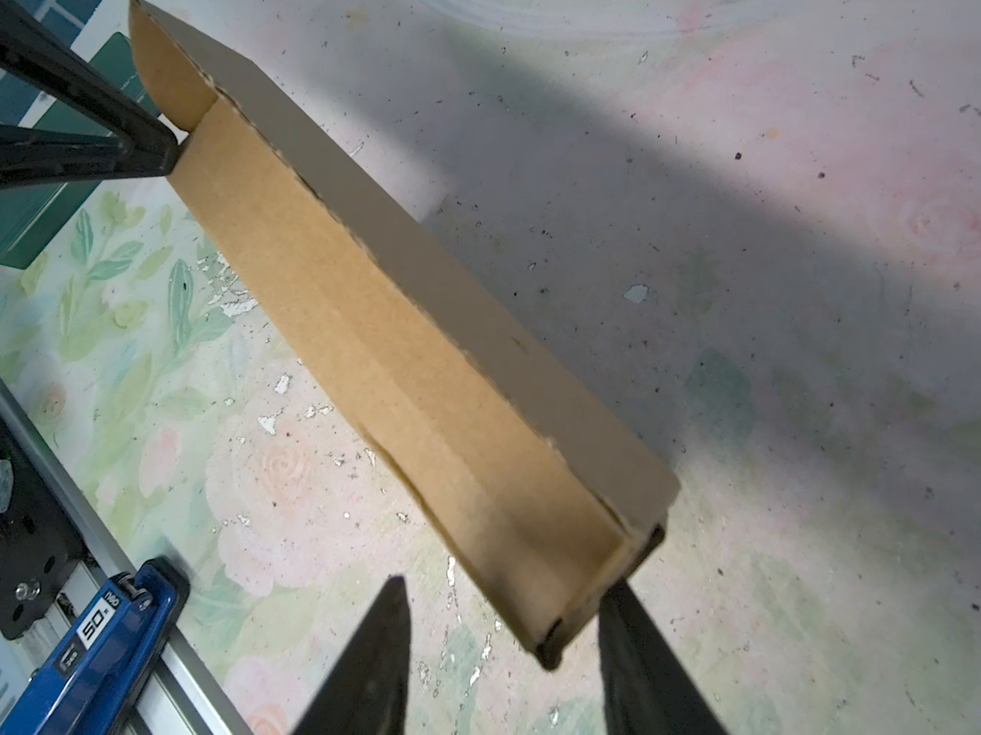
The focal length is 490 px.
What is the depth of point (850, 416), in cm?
22.6
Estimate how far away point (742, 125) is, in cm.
27.0
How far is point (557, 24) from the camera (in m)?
0.318
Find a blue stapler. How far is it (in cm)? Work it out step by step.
Position in the image: (89, 682)
Endpoints: (66, 634), (140, 691)
Size in pixels = sqrt((140 - 66)^2 + (691 - 634)^2) = 93 px
Real size ≈ 5.5 cm
Depth = focal length * real size / size in pixels = 490 * 5.5 / 93 = 29.0 cm
